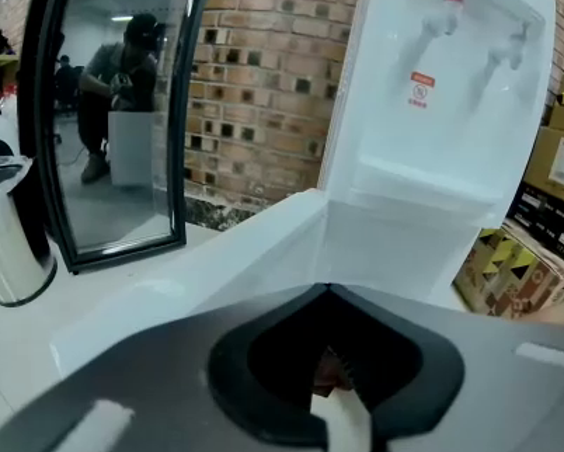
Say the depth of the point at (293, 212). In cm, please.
About 23.0 cm.
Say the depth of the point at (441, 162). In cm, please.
About 22.9 cm.
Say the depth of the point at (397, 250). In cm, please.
About 31.3 cm.
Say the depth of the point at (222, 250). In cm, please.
About 16.3 cm.
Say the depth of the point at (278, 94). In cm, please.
About 55.9 cm.
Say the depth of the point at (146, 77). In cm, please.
About 42.3 cm.
